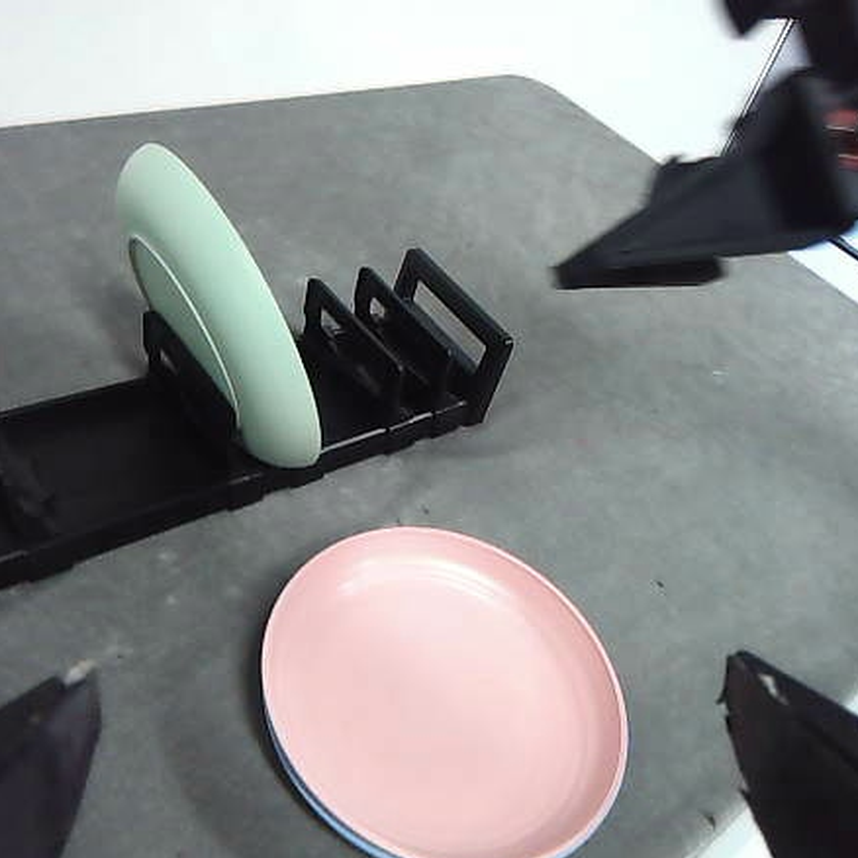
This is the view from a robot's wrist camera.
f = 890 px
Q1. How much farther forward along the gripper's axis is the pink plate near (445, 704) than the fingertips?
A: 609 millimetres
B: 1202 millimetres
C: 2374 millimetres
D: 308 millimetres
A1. D

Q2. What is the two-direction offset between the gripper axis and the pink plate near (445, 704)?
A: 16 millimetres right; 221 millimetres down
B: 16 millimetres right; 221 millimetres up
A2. A

